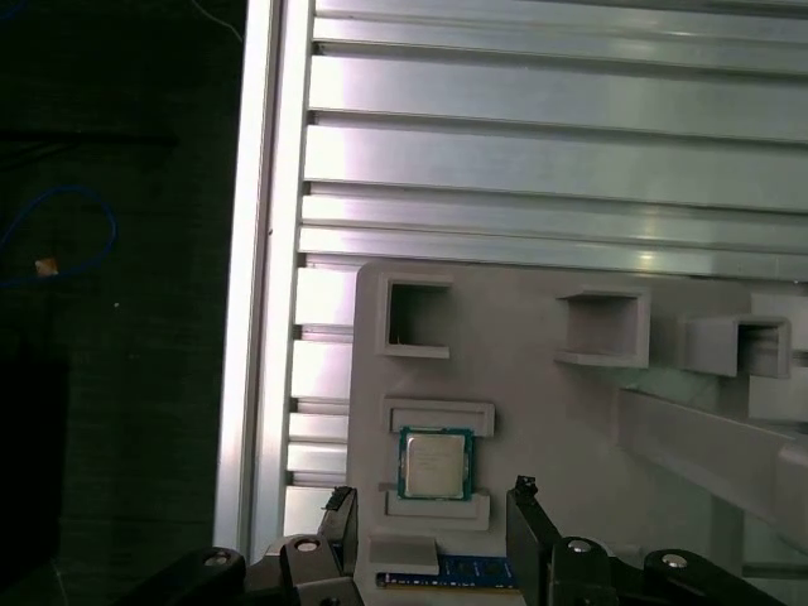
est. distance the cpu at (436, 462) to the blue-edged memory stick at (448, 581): 5.7cm.
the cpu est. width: 3.8cm.
